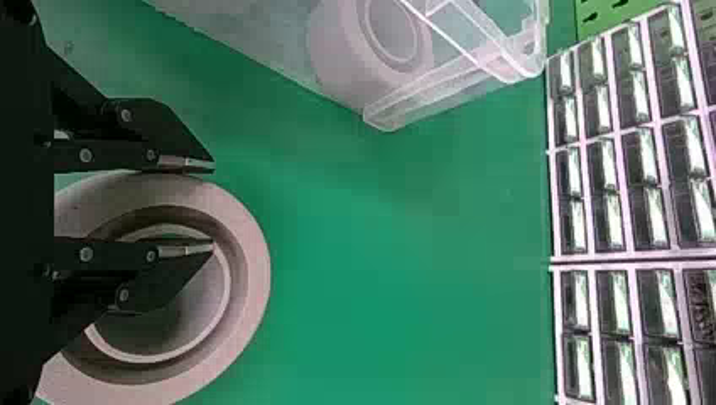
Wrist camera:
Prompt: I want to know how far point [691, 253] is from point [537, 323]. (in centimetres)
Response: 17.5 cm

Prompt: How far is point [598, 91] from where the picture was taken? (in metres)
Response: 0.502 m

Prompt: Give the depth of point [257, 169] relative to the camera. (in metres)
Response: 0.250 m

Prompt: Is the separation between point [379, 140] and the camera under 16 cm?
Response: no

